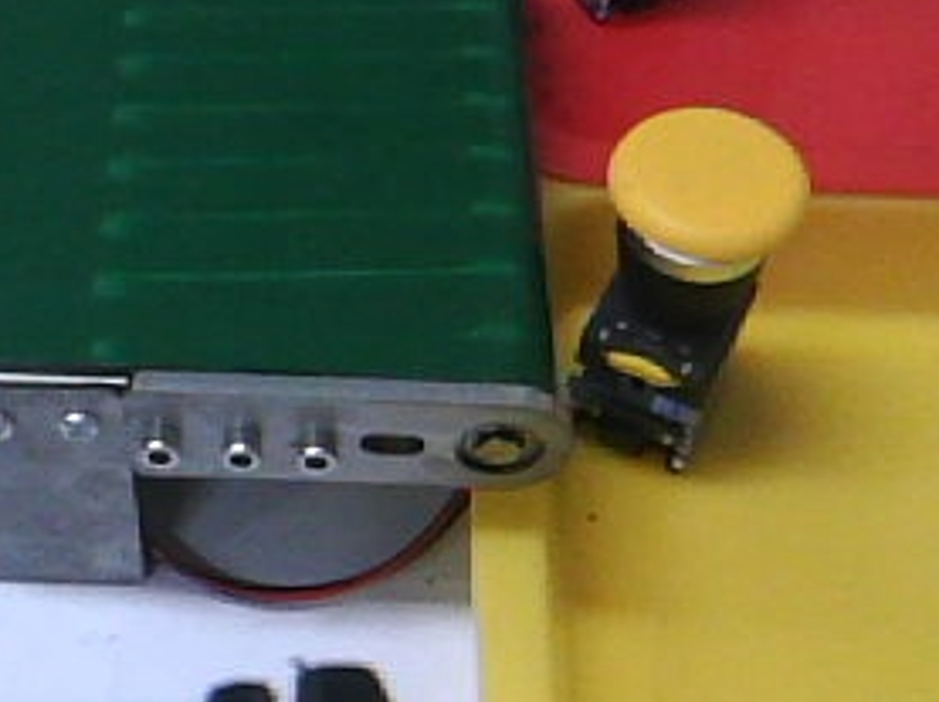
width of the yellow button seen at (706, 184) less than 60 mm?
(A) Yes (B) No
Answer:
(A)
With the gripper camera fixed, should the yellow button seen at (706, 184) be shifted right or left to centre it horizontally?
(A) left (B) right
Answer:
(A)
